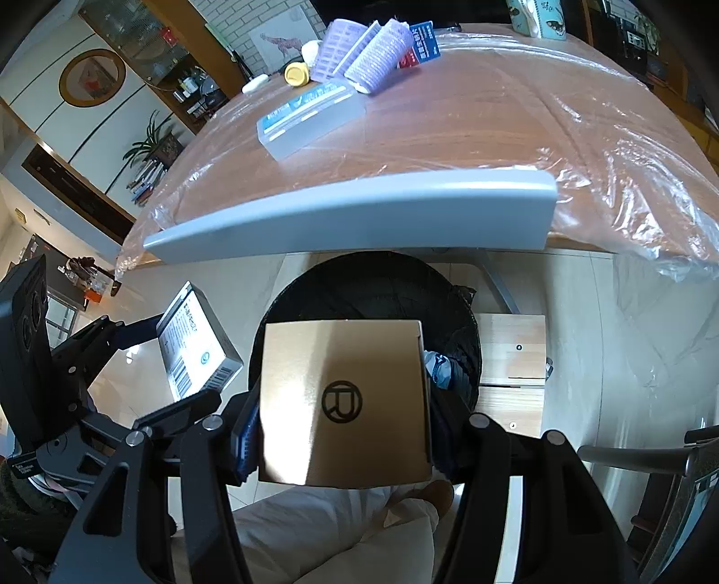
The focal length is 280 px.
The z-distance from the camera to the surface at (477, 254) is 820 millimetres.
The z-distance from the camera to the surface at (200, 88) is 1279 millimetres.
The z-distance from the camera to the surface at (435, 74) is 170 millimetres.
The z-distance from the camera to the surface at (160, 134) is 1333 millimetres.
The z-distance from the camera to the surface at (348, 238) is 136 millimetres.
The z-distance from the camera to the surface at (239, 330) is 1248 millimetres.
